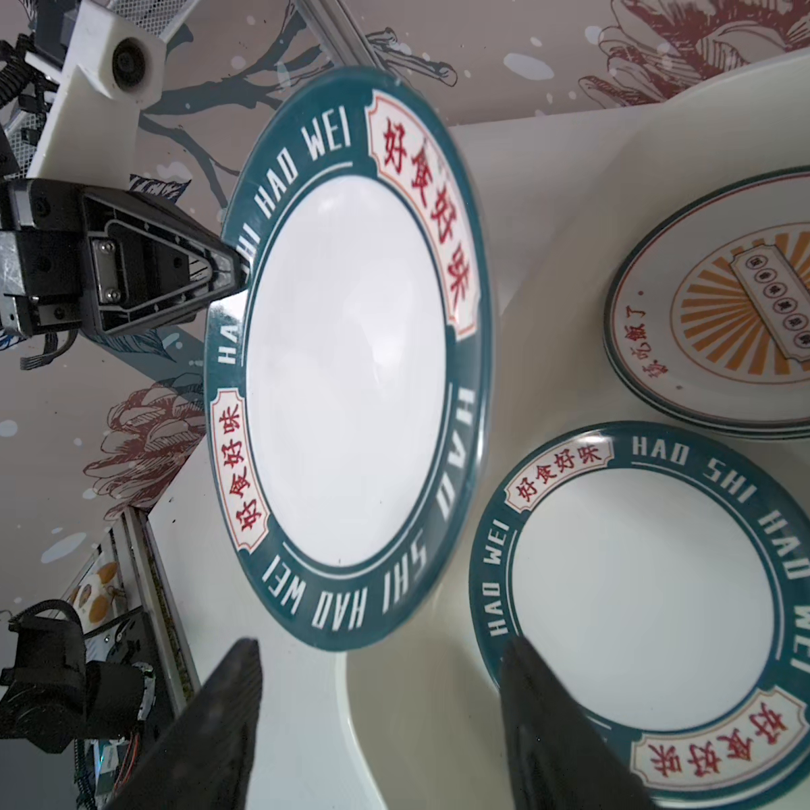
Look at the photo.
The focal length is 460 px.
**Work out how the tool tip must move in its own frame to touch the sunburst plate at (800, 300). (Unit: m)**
right by 0.252, up by 0.015 and forward by 0.210

